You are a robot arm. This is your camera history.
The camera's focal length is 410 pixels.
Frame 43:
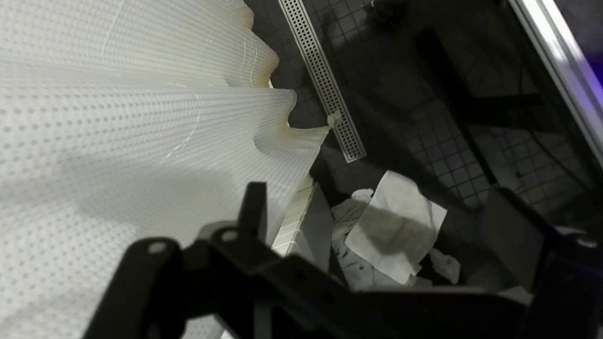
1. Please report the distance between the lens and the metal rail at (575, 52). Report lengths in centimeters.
41.0 cm.
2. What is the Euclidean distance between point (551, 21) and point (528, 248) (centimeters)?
38.4 cm.
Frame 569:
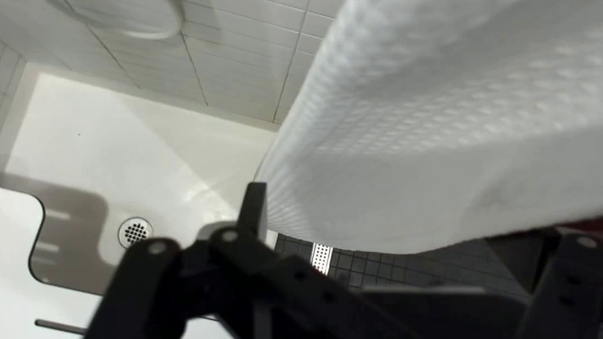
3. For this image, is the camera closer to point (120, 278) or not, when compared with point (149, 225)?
Yes.
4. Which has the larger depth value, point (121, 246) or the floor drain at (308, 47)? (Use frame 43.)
The floor drain at (308, 47).
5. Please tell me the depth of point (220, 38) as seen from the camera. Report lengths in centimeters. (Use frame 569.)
83.1 cm.
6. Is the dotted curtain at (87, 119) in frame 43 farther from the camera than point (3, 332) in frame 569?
No.
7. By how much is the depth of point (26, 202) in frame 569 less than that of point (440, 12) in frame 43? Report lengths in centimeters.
38.2 cm.
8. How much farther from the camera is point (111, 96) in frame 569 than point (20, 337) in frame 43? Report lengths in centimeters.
133.5 cm.
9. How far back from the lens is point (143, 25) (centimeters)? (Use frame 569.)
85.9 cm.
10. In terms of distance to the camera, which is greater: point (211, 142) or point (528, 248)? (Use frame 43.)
Point (211, 142).
